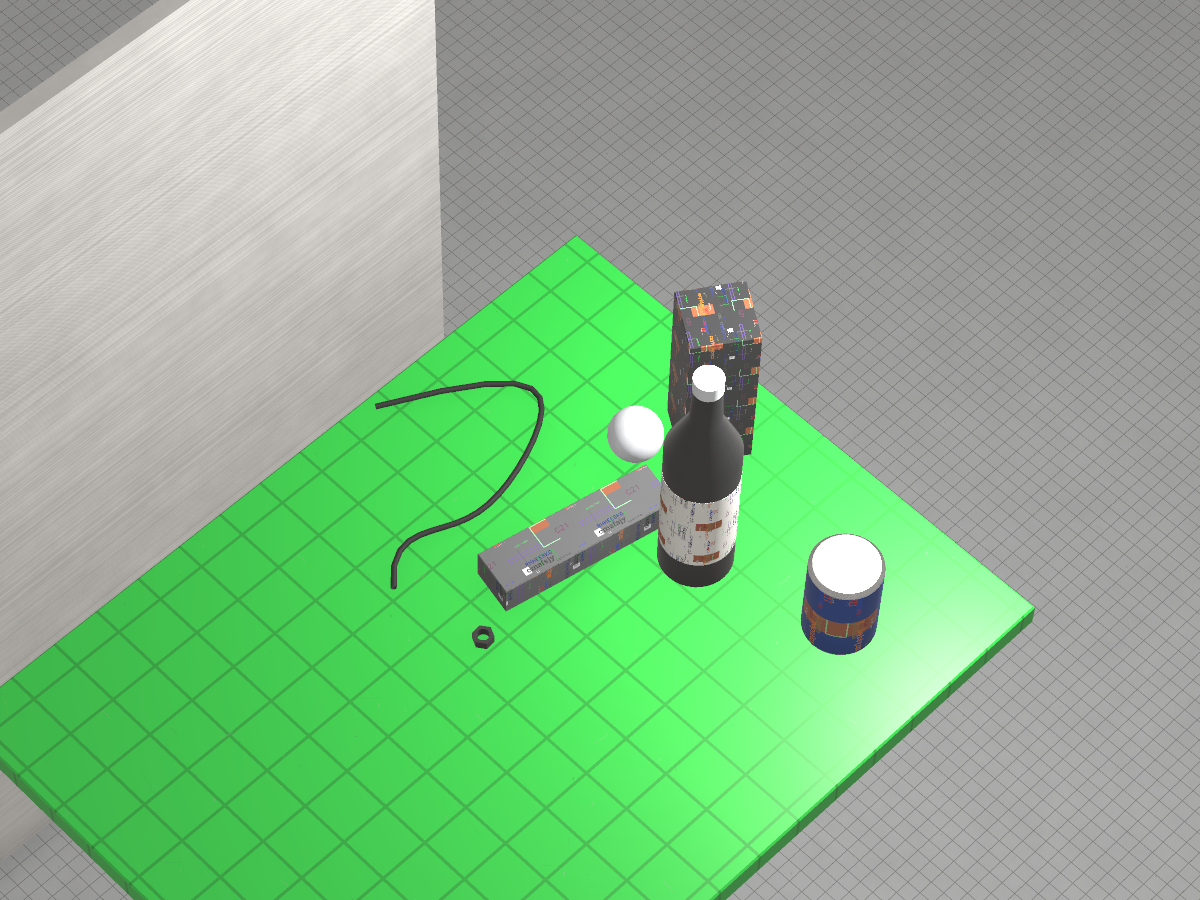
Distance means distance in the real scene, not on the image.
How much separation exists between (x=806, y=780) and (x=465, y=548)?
0.414 meters

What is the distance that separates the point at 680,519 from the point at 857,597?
184 millimetres

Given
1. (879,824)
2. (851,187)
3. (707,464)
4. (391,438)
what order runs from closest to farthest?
1. (707,464)
2. (391,438)
3. (879,824)
4. (851,187)

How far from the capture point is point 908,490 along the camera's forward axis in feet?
14.947

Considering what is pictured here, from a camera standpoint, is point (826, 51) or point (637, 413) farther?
point (826, 51)

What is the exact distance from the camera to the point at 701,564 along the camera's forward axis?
3.546 metres

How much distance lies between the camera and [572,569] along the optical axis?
3.575 meters

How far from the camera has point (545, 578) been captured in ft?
11.669

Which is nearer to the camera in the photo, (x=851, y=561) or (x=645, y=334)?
(x=851, y=561)

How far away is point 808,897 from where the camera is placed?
4240 millimetres

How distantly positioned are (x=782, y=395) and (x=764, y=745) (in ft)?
3.945

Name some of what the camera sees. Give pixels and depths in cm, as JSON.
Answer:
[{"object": "ball", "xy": [635, 434], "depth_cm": 361.7}, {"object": "bottle", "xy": [700, 487], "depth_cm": 343.4}]

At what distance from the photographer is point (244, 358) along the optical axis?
393.0 cm

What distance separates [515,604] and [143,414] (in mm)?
521

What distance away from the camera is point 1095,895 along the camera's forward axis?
13.937 ft

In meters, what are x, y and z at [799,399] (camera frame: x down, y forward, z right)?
(-0.064, 4.629, 0.251)

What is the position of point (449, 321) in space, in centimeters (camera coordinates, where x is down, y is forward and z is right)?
(-16.4, 468.6, -19.2)

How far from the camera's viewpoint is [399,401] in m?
3.690
